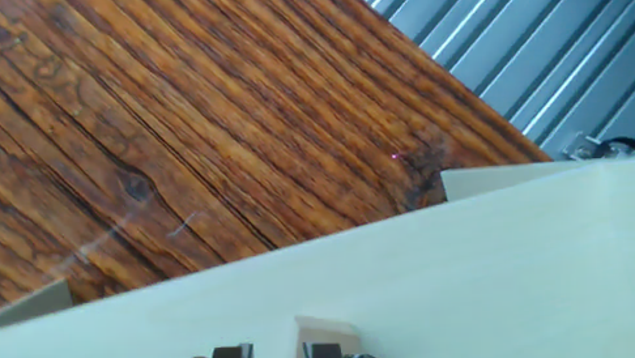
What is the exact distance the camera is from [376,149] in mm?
568

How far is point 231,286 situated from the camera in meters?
0.29

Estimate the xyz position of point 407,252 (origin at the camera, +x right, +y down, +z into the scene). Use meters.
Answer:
(0.045, 0.037, 0.296)

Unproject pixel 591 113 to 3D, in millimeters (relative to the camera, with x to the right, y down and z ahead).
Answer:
(265, -64, 591)

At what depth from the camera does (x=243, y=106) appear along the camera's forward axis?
0.55 m

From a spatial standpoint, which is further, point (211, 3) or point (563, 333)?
point (211, 3)

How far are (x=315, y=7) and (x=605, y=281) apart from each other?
36.5 cm

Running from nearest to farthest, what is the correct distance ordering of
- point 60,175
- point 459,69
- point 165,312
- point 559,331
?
point 165,312 < point 559,331 < point 60,175 < point 459,69

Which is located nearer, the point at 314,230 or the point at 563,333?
the point at 563,333

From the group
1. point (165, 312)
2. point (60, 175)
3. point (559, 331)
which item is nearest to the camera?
point (165, 312)

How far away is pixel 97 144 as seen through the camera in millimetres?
537

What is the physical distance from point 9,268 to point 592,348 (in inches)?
18.71

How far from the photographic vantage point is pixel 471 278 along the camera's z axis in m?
0.29

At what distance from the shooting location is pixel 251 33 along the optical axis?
554mm

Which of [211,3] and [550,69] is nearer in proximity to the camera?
[211,3]

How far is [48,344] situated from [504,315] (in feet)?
0.75

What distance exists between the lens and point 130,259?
21.25 inches

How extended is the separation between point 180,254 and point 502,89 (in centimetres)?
34.5

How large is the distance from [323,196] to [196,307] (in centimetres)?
28.6

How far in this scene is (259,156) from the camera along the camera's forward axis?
1.819 feet

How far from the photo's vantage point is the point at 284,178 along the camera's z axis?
0.56 m

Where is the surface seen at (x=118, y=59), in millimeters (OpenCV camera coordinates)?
(-184, -110, 539)

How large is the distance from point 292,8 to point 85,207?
267 mm
